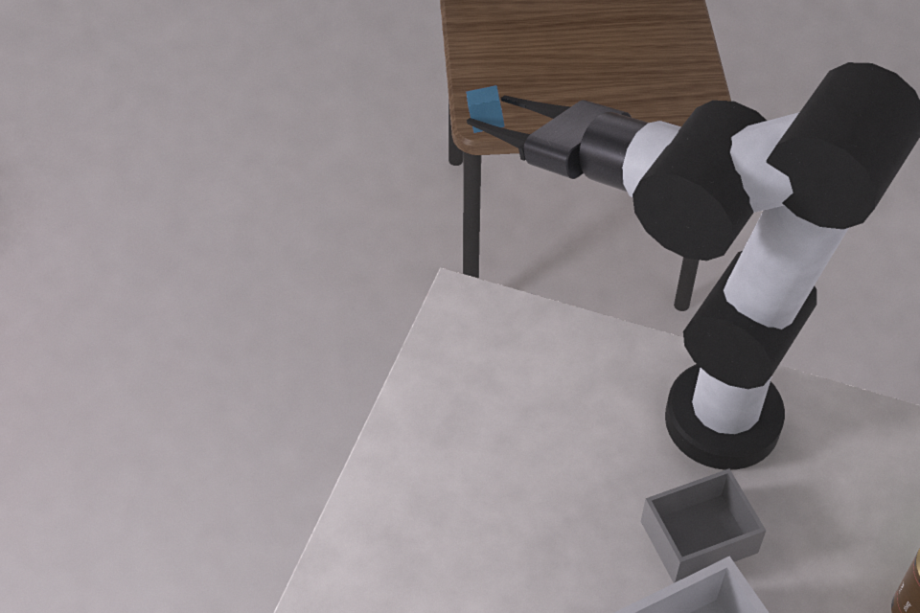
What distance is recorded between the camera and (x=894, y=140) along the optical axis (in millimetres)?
1195

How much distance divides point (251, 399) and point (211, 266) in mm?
308

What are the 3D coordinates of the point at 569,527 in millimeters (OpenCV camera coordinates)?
(117, 236, 1539)

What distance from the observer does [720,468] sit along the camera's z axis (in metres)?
1.578

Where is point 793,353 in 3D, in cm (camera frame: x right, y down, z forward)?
(58.4, 8.3, 251.3)

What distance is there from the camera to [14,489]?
2343mm

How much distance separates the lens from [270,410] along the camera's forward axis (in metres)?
2.438

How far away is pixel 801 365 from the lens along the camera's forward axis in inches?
98.34

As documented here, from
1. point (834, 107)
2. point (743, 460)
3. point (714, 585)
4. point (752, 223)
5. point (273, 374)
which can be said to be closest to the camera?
point (834, 107)

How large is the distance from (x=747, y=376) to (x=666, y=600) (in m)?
0.236

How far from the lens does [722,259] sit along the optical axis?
2.642 meters

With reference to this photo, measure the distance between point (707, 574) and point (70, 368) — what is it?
1.418 metres

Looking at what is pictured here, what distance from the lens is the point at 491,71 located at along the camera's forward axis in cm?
228.1

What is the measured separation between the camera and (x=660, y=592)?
4.629 feet

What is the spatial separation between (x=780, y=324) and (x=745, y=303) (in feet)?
0.148

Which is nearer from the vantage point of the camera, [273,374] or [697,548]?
[697,548]

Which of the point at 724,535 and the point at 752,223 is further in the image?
the point at 752,223
